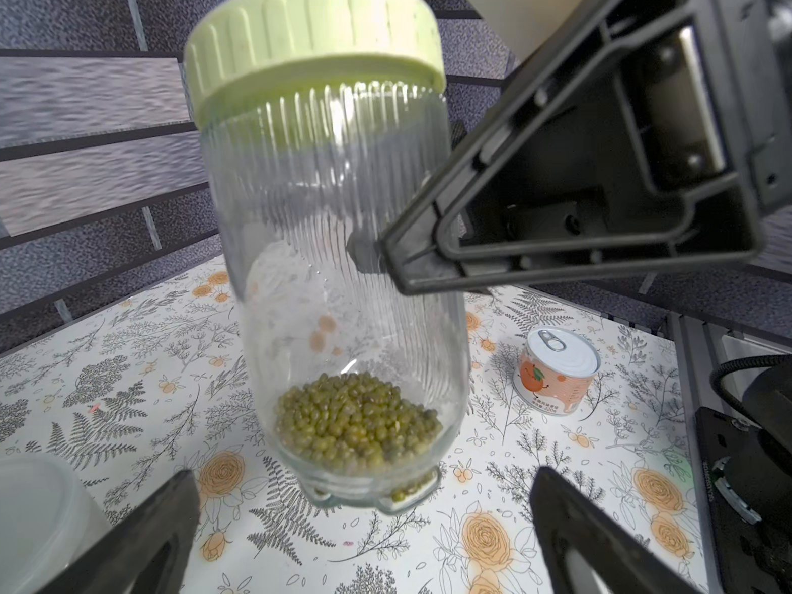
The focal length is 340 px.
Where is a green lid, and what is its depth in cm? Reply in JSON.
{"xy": [280, 41], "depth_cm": 7.6}
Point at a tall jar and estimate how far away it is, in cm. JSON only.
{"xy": [316, 79], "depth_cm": 7.9}
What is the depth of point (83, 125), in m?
0.45
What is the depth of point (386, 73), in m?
0.08
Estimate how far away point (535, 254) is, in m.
0.08
